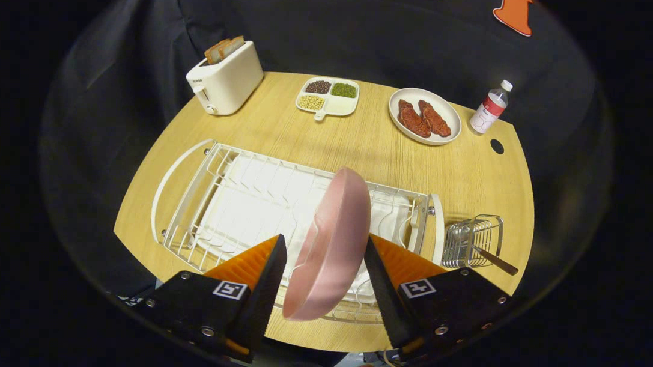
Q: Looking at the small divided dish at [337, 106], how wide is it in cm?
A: 16.2 centimeters
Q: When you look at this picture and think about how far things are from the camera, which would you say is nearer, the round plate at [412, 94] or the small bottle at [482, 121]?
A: the small bottle
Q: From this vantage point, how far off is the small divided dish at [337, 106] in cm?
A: 47.5 centimeters
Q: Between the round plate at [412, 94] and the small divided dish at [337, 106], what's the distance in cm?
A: 22.4 centimeters
